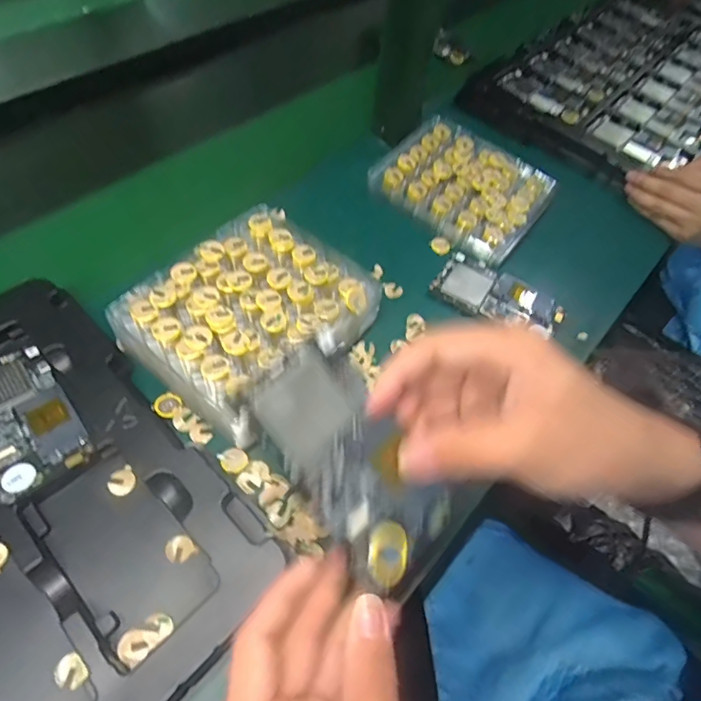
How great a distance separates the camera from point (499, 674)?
1.352 ft

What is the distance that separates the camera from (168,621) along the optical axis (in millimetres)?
302

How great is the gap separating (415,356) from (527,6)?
112.4 centimetres

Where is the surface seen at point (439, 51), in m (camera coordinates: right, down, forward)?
(0.136, -0.460, 0.745)

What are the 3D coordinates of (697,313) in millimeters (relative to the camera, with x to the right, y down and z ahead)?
(534, -57, 743)

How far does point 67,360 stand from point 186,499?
0.520 feet

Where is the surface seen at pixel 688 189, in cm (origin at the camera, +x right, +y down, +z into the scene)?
(37.9, -18.0, 54.2)

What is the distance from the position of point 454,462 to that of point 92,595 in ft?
0.800

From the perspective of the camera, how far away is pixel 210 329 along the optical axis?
1.206ft

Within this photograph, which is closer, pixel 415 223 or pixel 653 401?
pixel 415 223

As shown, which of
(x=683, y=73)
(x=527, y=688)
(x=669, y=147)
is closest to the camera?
(x=527, y=688)

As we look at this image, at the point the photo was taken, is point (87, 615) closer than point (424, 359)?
No

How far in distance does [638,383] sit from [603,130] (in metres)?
0.332

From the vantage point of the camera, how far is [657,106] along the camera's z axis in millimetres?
683

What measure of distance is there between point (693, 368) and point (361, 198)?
0.480m

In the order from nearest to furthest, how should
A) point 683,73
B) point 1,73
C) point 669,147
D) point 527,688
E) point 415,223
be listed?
1. point 527,688
2. point 415,223
3. point 669,147
4. point 683,73
5. point 1,73

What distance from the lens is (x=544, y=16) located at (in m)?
0.916

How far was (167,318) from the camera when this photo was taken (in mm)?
363

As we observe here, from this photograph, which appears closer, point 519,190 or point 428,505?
point 428,505

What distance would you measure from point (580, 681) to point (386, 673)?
28.8 cm

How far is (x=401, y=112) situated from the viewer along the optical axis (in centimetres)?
55.9

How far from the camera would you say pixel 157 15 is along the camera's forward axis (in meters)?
0.878

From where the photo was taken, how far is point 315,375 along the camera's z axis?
248 millimetres
